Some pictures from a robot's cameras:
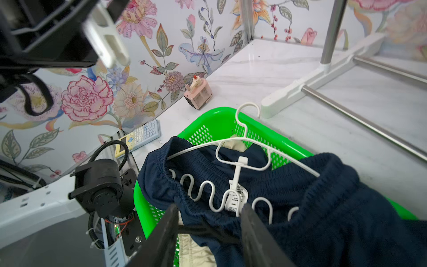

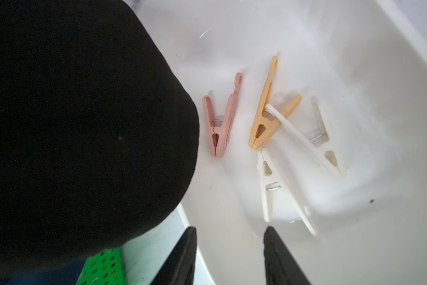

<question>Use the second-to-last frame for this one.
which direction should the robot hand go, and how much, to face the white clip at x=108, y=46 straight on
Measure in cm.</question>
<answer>Left 8.2cm, up 8.9cm</answer>
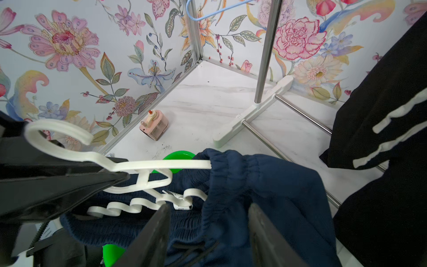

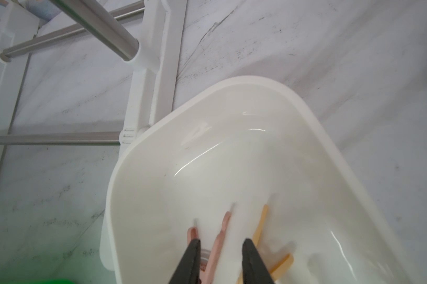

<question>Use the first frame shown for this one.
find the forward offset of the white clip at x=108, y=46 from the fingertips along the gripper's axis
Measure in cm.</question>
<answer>7.0cm</answer>
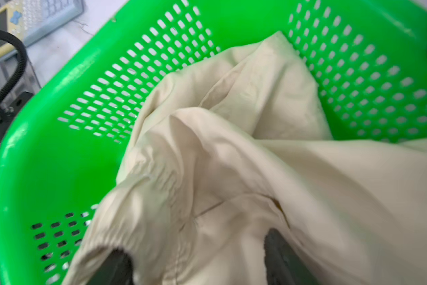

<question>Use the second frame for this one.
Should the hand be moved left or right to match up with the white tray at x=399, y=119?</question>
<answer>Right</answer>
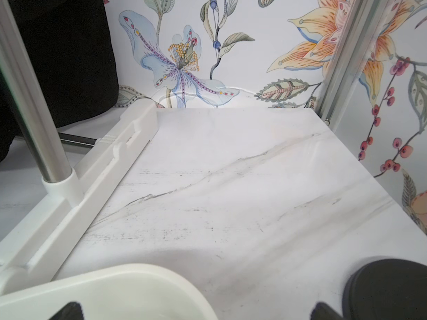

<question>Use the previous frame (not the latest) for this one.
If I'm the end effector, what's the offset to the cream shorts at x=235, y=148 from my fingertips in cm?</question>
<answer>Right 1.6cm, up 2.3cm, forward 3.2cm</answer>
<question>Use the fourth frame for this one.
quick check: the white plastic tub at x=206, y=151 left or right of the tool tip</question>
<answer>Left</answer>
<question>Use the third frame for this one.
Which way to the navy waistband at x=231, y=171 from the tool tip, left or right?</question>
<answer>Right</answer>
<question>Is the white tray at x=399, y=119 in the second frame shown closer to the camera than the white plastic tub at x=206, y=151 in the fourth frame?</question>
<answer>Yep</answer>
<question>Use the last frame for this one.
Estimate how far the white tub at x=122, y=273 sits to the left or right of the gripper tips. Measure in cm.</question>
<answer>Left 4.3cm</answer>
